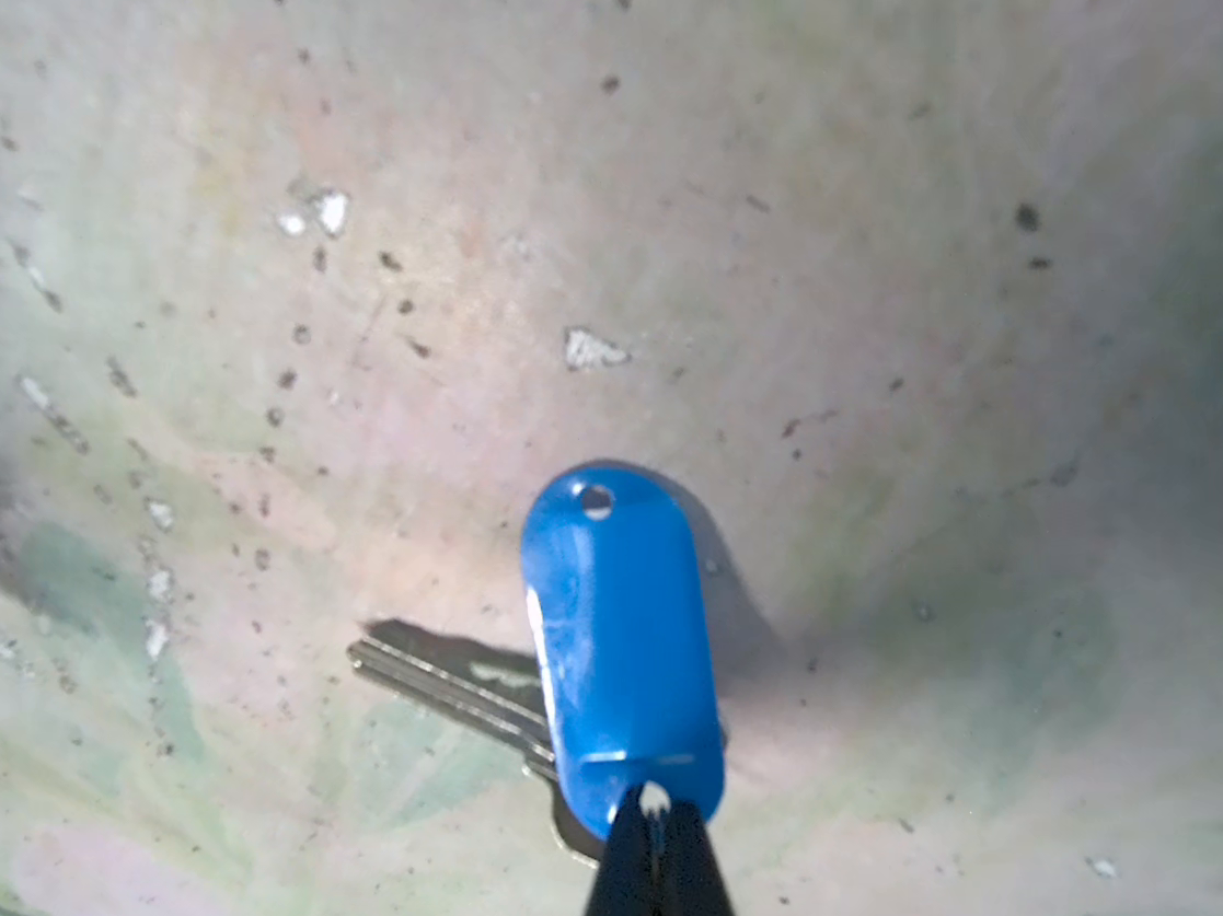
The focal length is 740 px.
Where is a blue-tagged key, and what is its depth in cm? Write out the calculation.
Pixel: (604, 536)
Endpoints: (539, 661), (708, 637)
Apparent size = √((708 - 539)² + (661 - 637)²) = 171 px
Actual size ≈ 2.1 cm
Distance = focal length × actual size / apparent size = 740 × 2.1 / 171 = 9.1 cm
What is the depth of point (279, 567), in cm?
10.2
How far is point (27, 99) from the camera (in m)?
0.073
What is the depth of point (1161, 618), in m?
0.092
